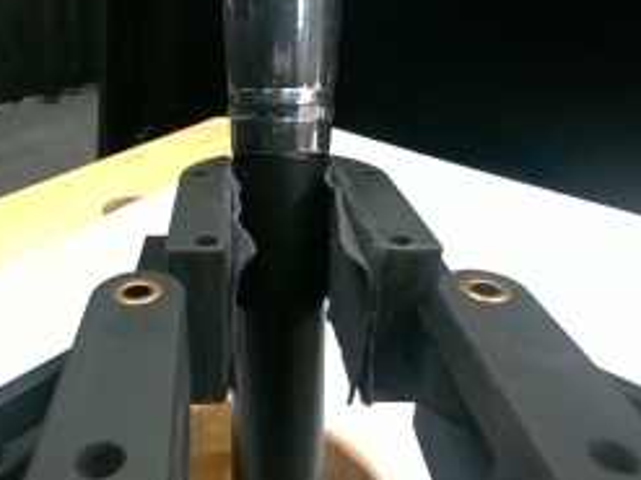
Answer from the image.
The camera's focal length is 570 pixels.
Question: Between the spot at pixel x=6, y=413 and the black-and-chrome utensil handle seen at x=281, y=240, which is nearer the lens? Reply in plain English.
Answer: Measured from the camera, the closer of the black-and-chrome utensil handle seen at x=281, y=240 and the spot at pixel x=6, y=413 is the spot at pixel x=6, y=413.

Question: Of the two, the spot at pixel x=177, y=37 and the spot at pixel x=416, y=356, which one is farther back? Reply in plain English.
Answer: In terms of distance to the camera, between the spot at pixel x=177, y=37 and the spot at pixel x=416, y=356 the larger belongs to the spot at pixel x=177, y=37.

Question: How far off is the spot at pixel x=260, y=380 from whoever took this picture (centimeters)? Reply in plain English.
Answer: The image puts the spot at pixel x=260, y=380 at a depth of 9.4 centimeters.

